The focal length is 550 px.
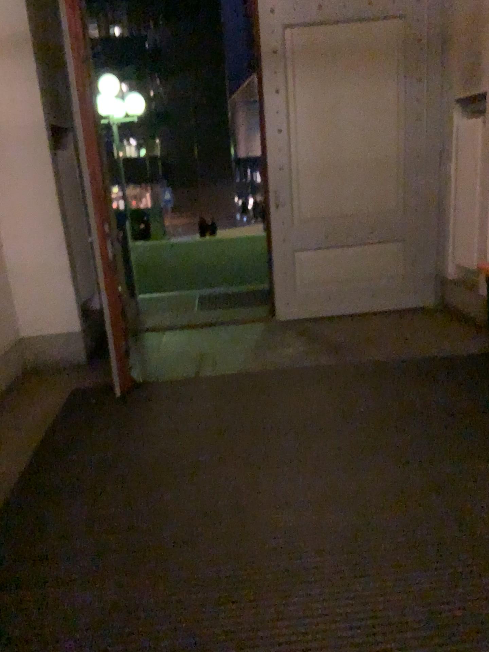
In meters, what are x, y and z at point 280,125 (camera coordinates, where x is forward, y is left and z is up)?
(4.68, -0.31, 1.66)

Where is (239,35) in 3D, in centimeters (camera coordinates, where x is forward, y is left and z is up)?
(466, 3, 241)

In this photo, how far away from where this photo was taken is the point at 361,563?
81.7 inches

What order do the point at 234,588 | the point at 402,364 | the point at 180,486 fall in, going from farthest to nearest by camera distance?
1. the point at 402,364
2. the point at 180,486
3. the point at 234,588

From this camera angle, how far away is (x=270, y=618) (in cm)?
185

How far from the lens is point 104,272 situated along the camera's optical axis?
346cm

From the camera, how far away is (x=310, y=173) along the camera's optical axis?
4773 millimetres

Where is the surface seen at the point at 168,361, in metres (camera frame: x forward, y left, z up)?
(4.37, 0.60, -0.34)

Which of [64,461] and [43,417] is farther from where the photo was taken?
[43,417]

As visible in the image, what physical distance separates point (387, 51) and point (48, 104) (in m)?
2.74

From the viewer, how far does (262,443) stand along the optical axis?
9.90 feet

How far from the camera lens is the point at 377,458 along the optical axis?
2.78 metres

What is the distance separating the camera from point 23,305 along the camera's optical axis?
165 inches

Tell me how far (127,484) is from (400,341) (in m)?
2.59

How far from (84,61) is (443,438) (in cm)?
297

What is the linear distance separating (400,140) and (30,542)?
162 inches

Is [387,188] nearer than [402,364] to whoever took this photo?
No

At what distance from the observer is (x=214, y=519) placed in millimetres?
2393

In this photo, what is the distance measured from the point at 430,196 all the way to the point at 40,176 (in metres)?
3.26

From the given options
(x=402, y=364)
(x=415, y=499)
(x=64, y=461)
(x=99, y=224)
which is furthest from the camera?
(x=402, y=364)

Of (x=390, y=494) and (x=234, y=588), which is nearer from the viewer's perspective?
(x=234, y=588)

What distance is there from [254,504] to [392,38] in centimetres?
392

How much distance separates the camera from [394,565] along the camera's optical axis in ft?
6.73
